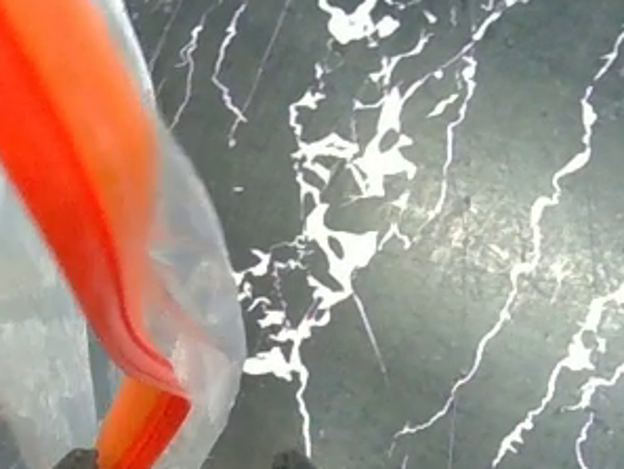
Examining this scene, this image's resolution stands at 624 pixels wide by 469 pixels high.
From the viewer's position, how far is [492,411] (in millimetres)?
333

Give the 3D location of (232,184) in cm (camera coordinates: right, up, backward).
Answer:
(-3.1, 1.9, -35.1)

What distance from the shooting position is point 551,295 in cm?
33.5

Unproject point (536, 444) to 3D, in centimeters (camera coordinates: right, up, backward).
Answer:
(7.9, -7.5, -33.0)

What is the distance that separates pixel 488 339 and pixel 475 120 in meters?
0.078

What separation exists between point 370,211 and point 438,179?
26mm

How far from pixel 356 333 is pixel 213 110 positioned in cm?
10.0

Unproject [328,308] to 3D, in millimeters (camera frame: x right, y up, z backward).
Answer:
(5, -28, -342)

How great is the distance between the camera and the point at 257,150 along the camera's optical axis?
351 millimetres

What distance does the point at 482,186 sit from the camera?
0.341m

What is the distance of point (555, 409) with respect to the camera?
331 millimetres

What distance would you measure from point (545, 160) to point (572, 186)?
0.013 meters

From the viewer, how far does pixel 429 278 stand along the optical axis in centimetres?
34.0

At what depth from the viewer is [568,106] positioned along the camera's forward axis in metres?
0.341

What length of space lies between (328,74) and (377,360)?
10.7 cm

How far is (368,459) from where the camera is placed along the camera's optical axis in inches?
13.21

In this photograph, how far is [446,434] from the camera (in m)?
0.334
